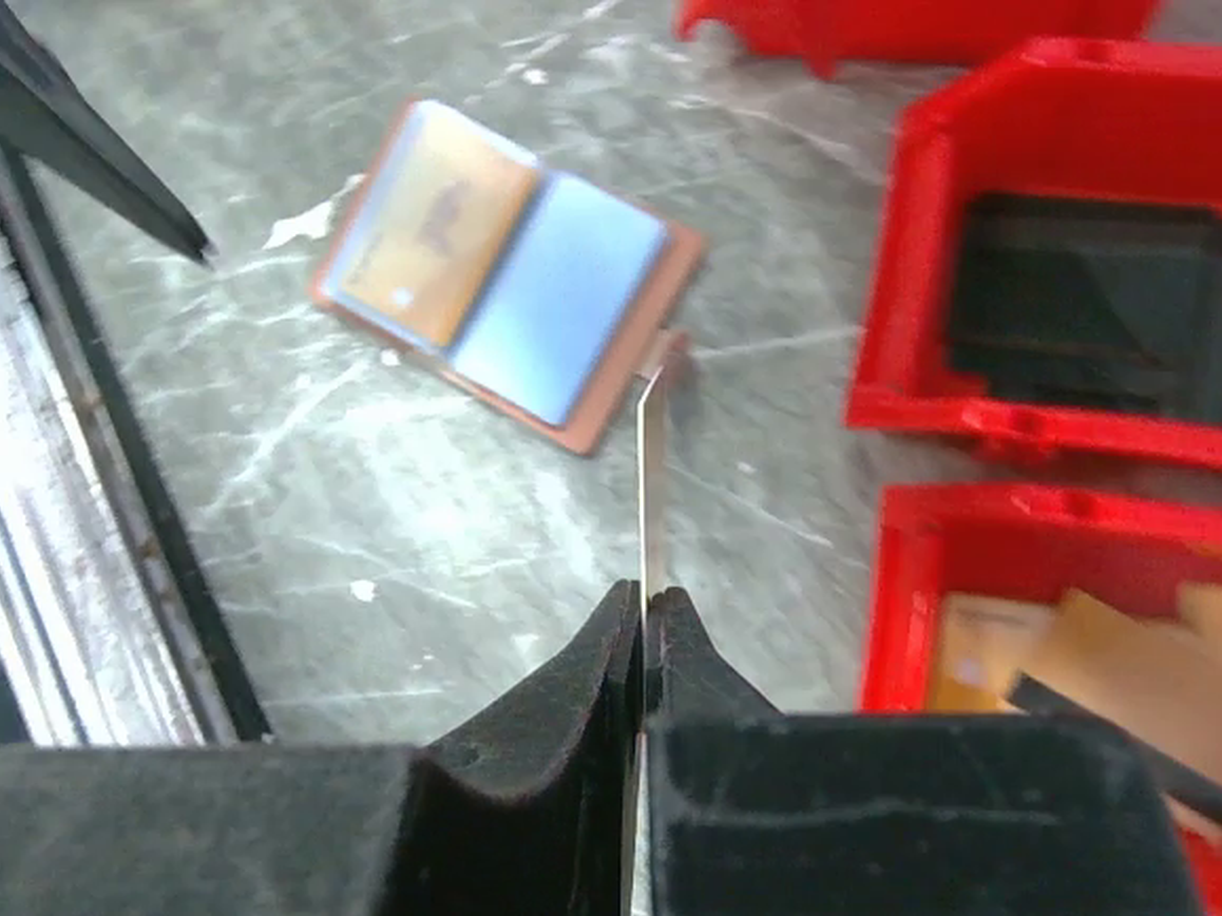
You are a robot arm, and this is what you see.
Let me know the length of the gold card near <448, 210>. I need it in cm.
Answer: 8.9 cm
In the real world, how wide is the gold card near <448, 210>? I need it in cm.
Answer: 5.9 cm
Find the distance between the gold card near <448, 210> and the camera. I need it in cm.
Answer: 35.4 cm
